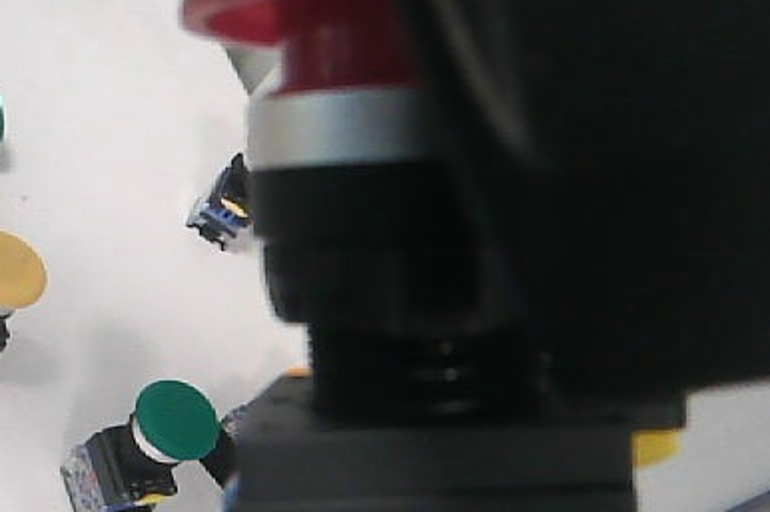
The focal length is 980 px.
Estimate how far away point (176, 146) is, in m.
0.659
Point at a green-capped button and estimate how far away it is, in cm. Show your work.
Pixel: (178, 421)
Edges: (146, 387), (208, 449)
Apparent size = √((208 − 146)² + (449 − 387)²) = 88 px
True size ≈ 3.8 cm
Distance = focal length × true size / apparent size = 980 × 3.8 / 88 = 42.3 cm
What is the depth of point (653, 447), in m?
0.099
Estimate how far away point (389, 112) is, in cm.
7.9
